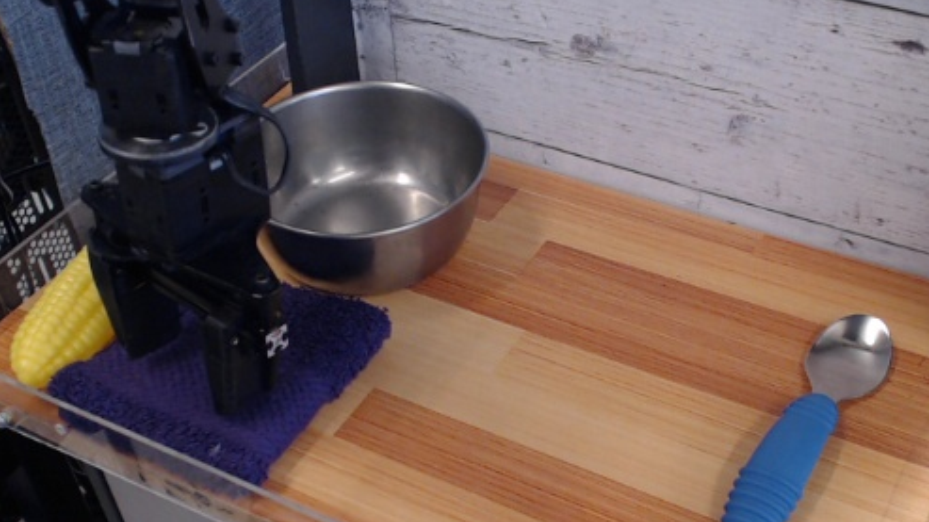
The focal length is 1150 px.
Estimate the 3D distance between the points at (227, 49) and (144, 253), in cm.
8.0
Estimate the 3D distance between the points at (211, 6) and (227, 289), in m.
0.103
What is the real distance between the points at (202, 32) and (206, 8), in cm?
1.0
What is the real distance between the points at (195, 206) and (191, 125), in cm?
3.0
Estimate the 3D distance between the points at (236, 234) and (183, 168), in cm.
3.7
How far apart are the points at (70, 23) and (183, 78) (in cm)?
3.8
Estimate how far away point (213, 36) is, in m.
0.380
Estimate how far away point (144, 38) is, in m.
0.366
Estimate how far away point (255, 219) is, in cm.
43.2
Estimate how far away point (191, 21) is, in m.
0.358
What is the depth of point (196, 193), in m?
0.403
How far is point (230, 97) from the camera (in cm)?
41.4
